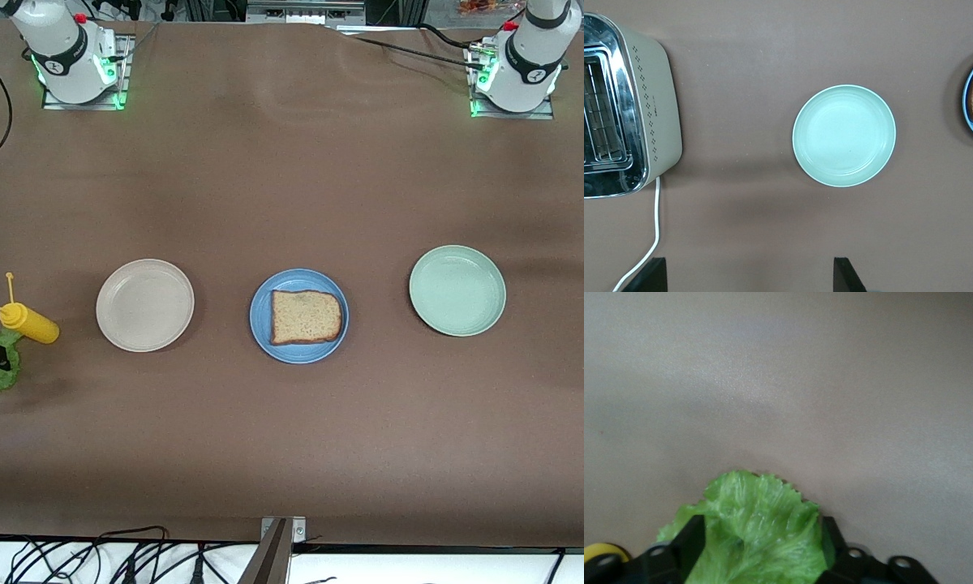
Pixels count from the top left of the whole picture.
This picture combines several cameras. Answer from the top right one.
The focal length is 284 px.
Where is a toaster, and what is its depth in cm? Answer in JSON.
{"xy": [653, 109], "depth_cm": 43.0}
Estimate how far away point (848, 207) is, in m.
0.597
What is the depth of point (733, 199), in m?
0.596
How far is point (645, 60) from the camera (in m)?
0.421
